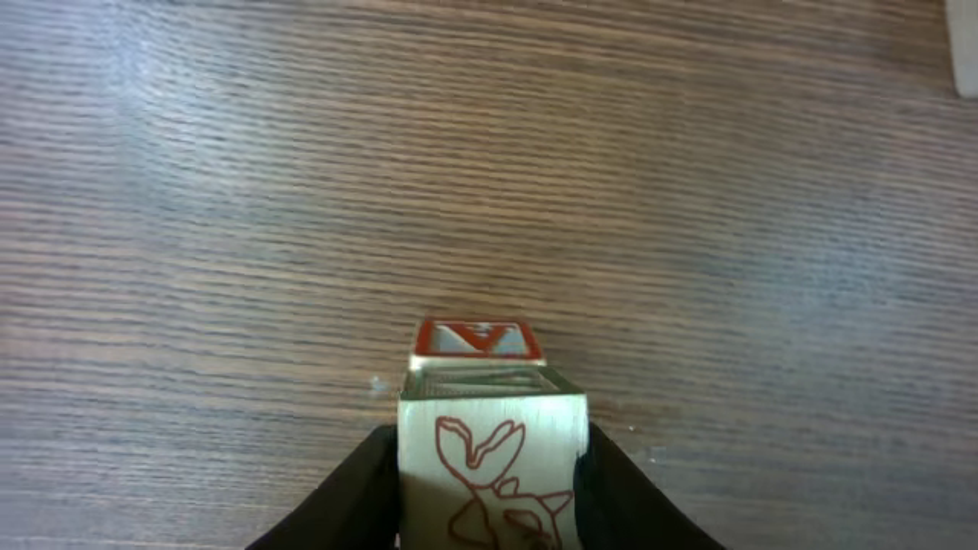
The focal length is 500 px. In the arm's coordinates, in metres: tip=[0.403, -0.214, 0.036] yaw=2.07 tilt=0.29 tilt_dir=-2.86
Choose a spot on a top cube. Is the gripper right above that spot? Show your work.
Top cube: at (492, 468)
Where the gripper would land: (485, 451)
Offset right in the picture: about 0.001 m
Offset up in the picture: about 0.003 m
Picture right, in the arm's axes = (cos(yaw), sin(yaw)) = (cos(2.07), sin(2.07)) = (-0.479, 0.878)
Picture up, in the arm's axes = (-sin(yaw), cos(yaw)) = (-0.878, -0.479)
Move = offset right * picture right + offset up * picture up = 0.001 * (-0.479, 0.878) + 0.003 * (-0.878, -0.479) = (-0.003, -0.001) m
Target = tip + move = (0.403, -0.214) + (-0.003, -0.001) = (0.400, -0.215) m
Distance to move = sqrt((-0.003)^2 + (-0.001)^2) = 0.003 m
Lined up (within 0.02 m)? 0.003 < 0.02, so yes
